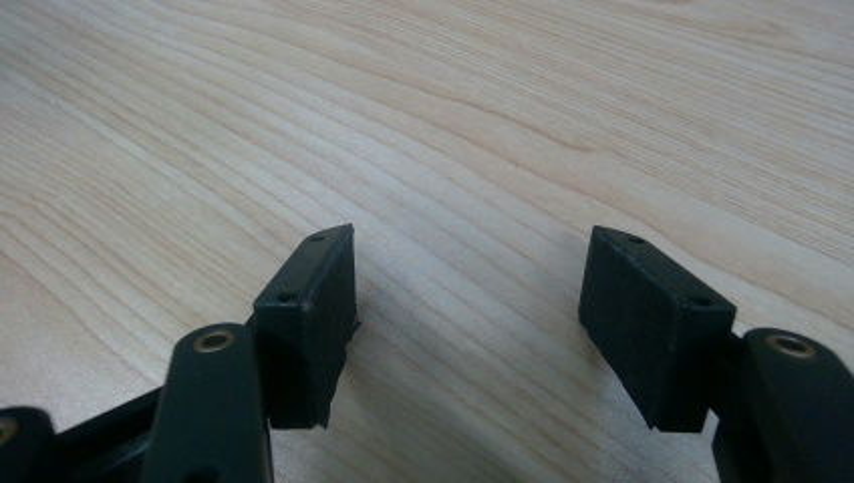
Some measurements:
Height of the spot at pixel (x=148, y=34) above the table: 0 mm
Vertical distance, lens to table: 102 mm
